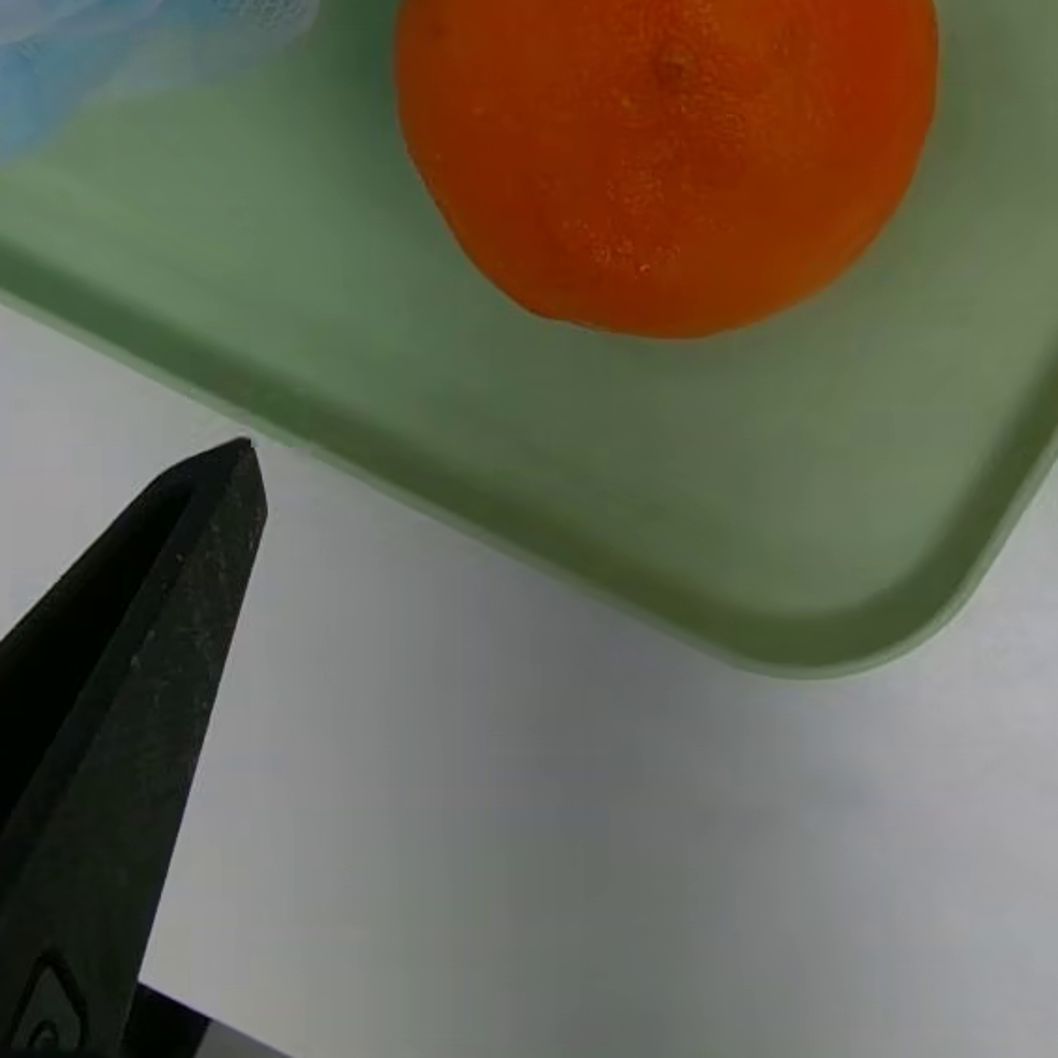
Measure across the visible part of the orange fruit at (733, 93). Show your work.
True size ≈ 6.9 cm
Opposite edges: (397, 93), (937, 93)
Size in pixels = 937 - 397 = 540 px
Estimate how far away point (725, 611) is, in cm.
23.3
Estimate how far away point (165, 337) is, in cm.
23.1
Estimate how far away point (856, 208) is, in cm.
15.4
